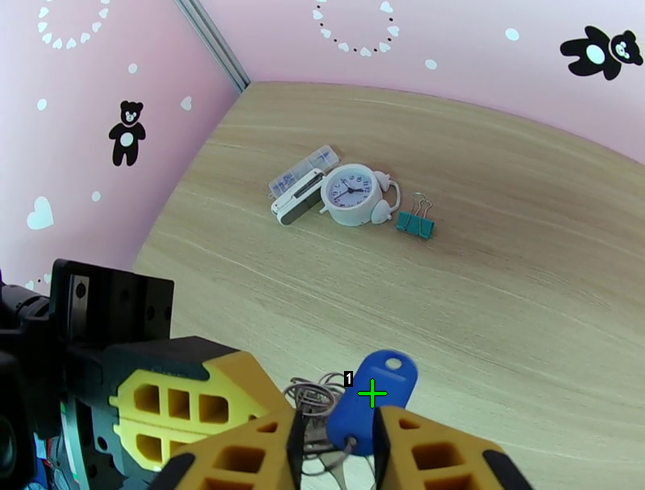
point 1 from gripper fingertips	1.9 cm
